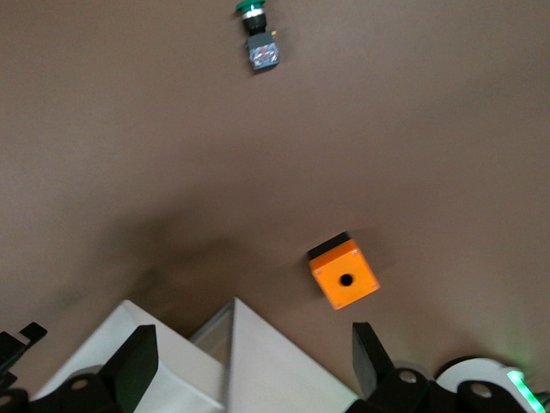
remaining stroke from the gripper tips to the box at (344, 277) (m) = 0.323
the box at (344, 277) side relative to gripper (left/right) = right
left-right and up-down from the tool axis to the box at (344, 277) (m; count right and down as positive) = [0.114, 0.082]
